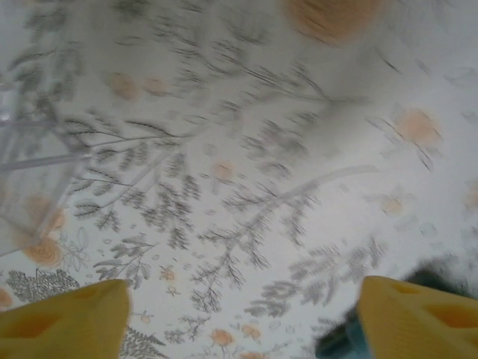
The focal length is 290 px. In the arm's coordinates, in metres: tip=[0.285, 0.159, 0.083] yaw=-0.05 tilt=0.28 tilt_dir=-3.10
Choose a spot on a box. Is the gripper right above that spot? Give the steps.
Box: at (30, 187)
Spot straight below the gripper: (279, 188)
Offset right in the picture ~ -0.168 m
Offset up in the picture ~ -0.016 m
Picture right, in the arm's axes = (cos(yaw), sin(yaw)) = (cos(-0.05), sin(-0.05)) = (0.999, -0.050)
Picture up, in the arm's axes = (-sin(yaw), cos(yaw)) = (0.050, 0.999)
Move = offset right * picture right + offset up * picture up = -0.168 * (0.999, -0.050) + (-0.016) * (0.050, 0.999) = (-0.169, -0.008) m
New position = tip + move = (0.285, 0.159) + (-0.169, -0.008) = (0.116, 0.151) m
Distance to move = sqrt((-0.169)**2 + (-0.008)**2) = 0.169 m
Lined up (within 0.02 m)? 0.169 >= 0.02, so no
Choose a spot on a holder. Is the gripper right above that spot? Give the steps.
Holder: at (350, 342)
Spot straight below the gripper: (279, 188)
Offset right in the picture ~ 0.051 m
Offset up in the picture ~ -0.103 m
Picture right, in the arm's axes = (cos(yaw), sin(yaw)) = (cos(-0.05), sin(-0.05)) = (0.999, -0.050)
Picture up, in the arm's axes = (-sin(yaw), cos(yaw)) = (0.050, 0.999)
Move = offset right * picture right + offset up * picture up = 0.051 * (0.999, -0.050) + (-0.103) * (0.050, 0.999) = (0.046, -0.105) m
New position = tip + move = (0.285, 0.159) + (0.046, -0.105) = (0.331, 0.054) m
Distance to move = sqrt(0.046**2 + (-0.105)**2) = 0.115 m
Lined up (within 0.02 m)? 0.115 >= 0.02, so no
